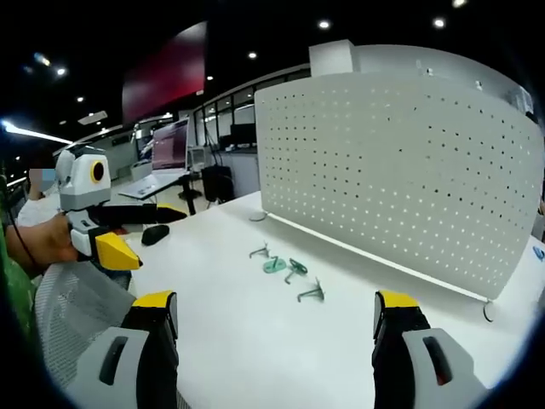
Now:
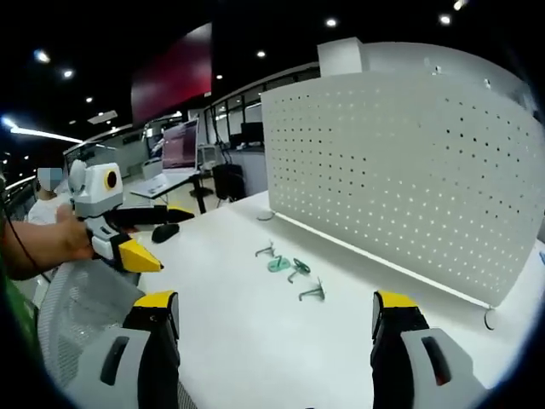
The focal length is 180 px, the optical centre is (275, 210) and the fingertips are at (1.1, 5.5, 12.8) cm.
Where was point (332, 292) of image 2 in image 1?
[331, 292]
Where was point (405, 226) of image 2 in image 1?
[402, 223]
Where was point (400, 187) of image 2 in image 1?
[397, 184]
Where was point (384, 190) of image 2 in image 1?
[381, 188]
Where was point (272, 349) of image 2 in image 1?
[272, 353]
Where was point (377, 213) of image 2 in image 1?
[373, 211]
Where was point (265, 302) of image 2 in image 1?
[261, 304]
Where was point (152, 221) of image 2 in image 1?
[141, 221]
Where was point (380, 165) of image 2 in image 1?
[376, 163]
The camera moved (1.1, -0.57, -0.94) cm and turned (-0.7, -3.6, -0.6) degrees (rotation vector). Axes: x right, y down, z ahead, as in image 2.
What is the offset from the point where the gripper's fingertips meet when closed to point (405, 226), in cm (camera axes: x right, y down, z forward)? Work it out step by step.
Match in image 1: (402, 223)
Lens distortion: too large to triangulate
Depth by eye ≈ 26.8 cm
Right of the camera ≈ 24.0 cm
Down from the camera ≈ 2.8 cm
Offset = (right, down, depth) − fingertips = (24.0, 2.8, 26.8) − (1.1, 5.5, 12.8) = (22.9, -2.7, 14.0) cm
Between the fingers? no
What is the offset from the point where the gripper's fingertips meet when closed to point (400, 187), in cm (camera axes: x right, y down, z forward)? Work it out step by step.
Match in image 1: (397, 184)
Lens distortion: too large to triangulate
Depth by eye ≈ 25.6 cm
Right of the camera ≈ 21.7 cm
Down from the camera ≈ -4.1 cm
Offset = (right, down, depth) − fingertips = (21.7, -4.1, 25.6) − (1.1, 5.5, 12.8) = (20.6, -9.6, 12.8) cm
Between the fingers? no
